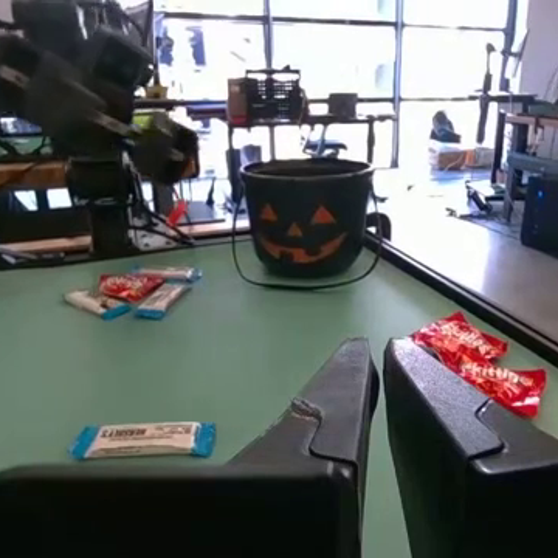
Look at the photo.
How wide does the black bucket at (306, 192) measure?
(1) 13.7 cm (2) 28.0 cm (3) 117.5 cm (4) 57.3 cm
(1)

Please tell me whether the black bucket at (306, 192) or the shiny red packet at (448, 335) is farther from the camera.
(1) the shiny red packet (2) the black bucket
(2)

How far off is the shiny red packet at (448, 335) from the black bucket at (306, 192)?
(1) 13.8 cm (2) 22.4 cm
(2)

